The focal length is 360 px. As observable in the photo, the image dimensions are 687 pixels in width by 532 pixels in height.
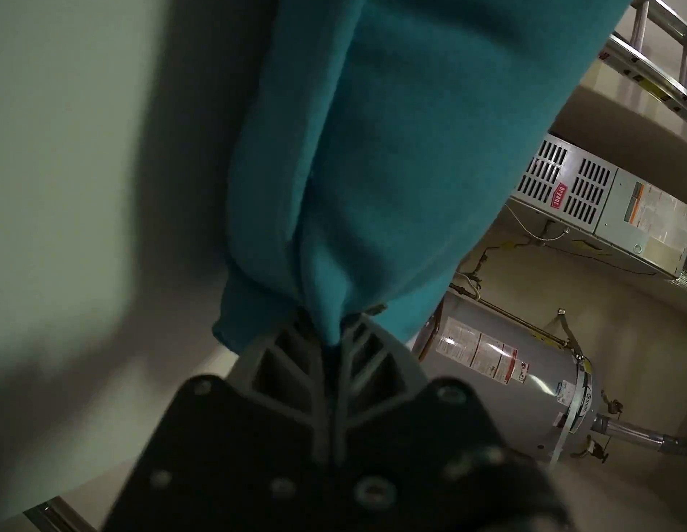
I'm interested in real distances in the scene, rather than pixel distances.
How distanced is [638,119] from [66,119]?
2.10 metres

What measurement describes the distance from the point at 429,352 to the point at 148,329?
1705 millimetres

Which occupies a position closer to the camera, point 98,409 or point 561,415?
point 98,409

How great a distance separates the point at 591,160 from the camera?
4.804ft

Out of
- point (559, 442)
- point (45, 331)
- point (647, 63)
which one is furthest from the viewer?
point (559, 442)

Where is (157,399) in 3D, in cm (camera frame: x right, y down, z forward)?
(-8.0, 5.9, 14.7)

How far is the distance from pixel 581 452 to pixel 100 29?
8.106 ft

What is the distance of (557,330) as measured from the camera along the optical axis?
210.5 centimetres

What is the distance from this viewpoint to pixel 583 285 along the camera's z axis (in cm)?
213.6

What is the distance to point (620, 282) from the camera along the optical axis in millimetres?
2097

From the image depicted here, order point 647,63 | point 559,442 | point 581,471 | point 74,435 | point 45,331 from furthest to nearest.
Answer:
point 581,471
point 559,442
point 647,63
point 74,435
point 45,331

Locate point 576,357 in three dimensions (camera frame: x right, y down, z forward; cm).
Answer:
(120.3, 49.0, 177.1)

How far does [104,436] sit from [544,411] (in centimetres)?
197.3

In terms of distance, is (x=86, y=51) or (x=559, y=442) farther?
(x=559, y=442)

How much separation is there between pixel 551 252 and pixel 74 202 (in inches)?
97.69

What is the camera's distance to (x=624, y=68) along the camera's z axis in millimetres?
1204

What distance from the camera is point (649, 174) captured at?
178.8cm

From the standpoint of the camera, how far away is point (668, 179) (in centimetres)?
170.3

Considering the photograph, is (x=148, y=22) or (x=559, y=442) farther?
(x=559, y=442)

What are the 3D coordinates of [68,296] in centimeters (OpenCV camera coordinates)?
(-6.6, 0.9, 7.7)

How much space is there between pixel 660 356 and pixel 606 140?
4.868 ft

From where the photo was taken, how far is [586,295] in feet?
7.01

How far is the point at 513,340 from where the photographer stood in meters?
1.76
